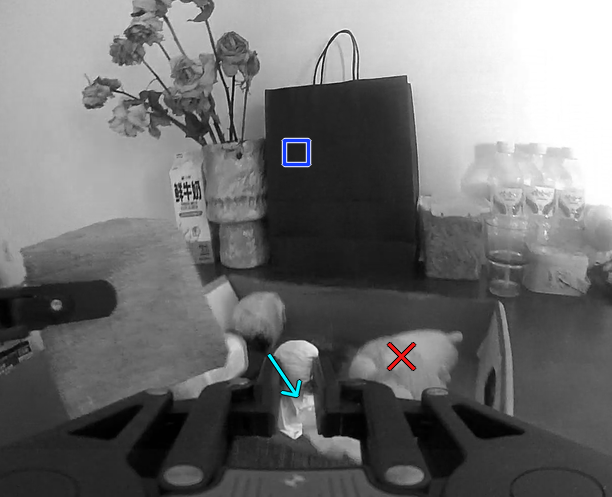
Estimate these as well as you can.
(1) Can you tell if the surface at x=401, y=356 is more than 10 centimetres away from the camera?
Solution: Yes.
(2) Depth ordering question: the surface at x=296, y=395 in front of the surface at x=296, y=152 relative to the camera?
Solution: Yes.
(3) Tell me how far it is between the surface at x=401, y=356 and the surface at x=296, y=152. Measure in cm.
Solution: roughly 42.4 centimetres
